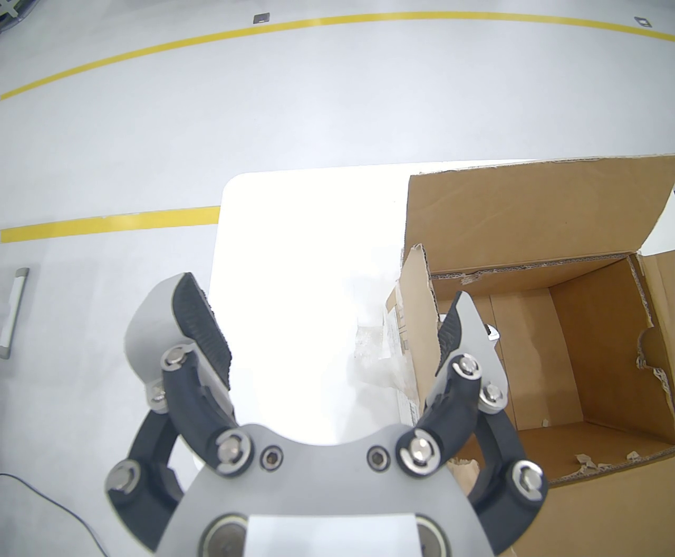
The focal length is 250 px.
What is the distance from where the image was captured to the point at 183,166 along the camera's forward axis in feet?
4.400

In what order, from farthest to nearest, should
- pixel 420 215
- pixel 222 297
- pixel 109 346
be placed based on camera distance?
pixel 109 346 → pixel 222 297 → pixel 420 215

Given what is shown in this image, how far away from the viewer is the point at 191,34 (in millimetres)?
1650

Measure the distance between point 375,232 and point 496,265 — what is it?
0.246m

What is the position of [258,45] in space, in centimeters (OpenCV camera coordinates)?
(-45.8, -153.5, 155.2)

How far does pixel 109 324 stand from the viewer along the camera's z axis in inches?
44.86

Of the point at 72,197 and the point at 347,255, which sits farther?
the point at 72,197

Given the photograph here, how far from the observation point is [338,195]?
1.708 ft

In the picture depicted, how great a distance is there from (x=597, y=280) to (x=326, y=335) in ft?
1.365

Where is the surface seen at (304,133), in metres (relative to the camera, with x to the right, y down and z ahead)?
(-0.126, -0.787, 1.327)

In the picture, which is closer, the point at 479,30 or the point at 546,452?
the point at 546,452

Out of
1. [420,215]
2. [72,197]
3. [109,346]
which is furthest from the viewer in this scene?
[72,197]

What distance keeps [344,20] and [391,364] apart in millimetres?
2190

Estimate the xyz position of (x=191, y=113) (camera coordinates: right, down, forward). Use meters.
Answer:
(-0.813, -0.994, 1.439)

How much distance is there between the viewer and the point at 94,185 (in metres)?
1.366

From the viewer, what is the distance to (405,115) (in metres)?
1.307

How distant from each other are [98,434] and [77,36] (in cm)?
312.0

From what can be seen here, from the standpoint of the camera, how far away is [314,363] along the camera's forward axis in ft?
1.427

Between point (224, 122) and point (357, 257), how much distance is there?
141.7cm

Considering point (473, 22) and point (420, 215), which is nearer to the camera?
point (420, 215)

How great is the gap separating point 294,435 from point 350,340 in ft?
0.588

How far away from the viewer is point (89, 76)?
5.368 ft

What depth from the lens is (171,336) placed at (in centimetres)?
8.1
